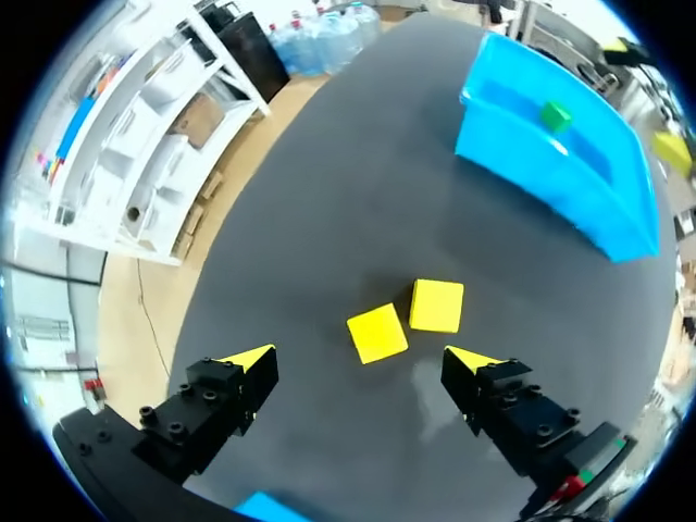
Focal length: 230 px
Input: Any idea how far the yellow cubes at (377, 334) is from pixel (263, 322)?
Output: 10.4 cm
Input: How far from the camera would you say the yellow cubes at (377, 334) is?
Output: 13.6 cm
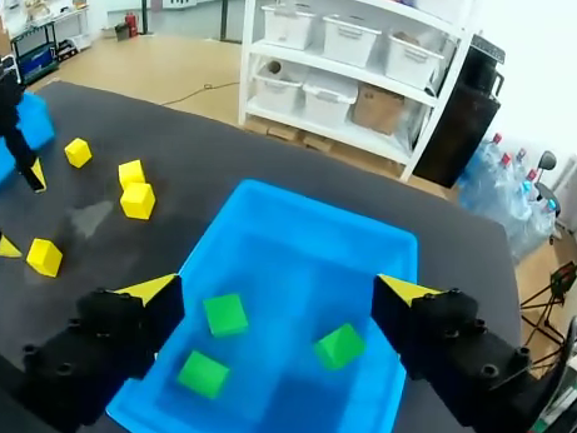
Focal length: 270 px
Input: Any idea how far pixel (194, 55) is from the blue plastic bin at (306, 230)?
Output: 283.9 cm
Input: How far from the camera would you say the blue plastic bin at (306, 230) is?
Output: 25.4 cm
